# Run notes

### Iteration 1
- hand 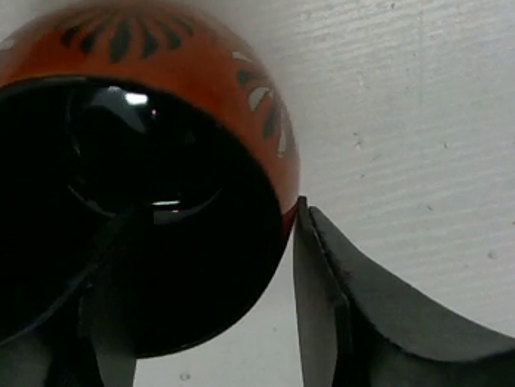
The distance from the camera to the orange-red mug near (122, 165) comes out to 16.3 cm.
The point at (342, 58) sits 16.5 cm from the camera.

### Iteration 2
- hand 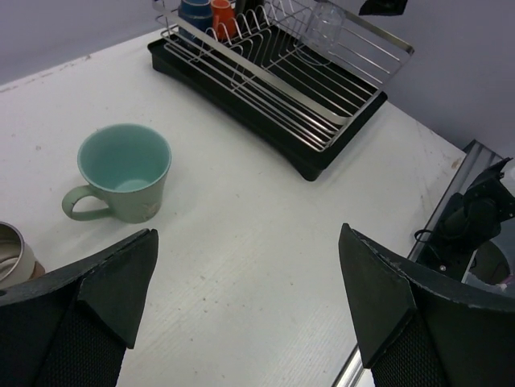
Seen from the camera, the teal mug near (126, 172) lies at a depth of 44.3 cm.
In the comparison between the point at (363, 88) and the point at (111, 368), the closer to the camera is the point at (111, 368).
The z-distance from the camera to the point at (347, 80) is 67.3 cm.

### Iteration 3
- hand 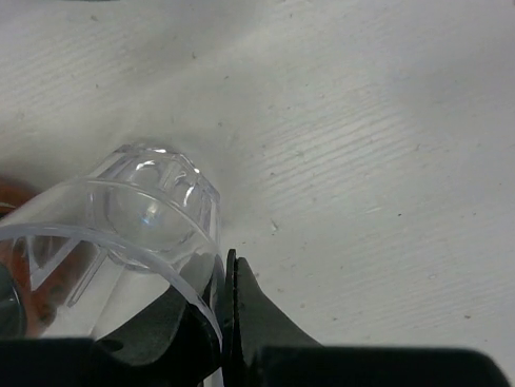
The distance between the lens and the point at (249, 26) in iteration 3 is 17.6 cm.
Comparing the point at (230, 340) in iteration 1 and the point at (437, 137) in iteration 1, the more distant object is the point at (230, 340) in iteration 1.
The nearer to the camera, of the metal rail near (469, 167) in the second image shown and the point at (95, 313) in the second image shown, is the point at (95, 313) in the second image shown.
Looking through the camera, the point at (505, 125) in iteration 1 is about 18.1 cm away.
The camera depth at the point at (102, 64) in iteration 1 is 10.4 cm.
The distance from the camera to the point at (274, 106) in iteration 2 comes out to 57.1 cm.
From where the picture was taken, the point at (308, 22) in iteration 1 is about 15.8 cm away.
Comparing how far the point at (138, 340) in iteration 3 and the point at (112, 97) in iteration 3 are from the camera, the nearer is the point at (138, 340) in iteration 3.
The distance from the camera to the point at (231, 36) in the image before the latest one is 64.4 cm.
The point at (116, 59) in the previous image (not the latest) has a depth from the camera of 62.4 cm.
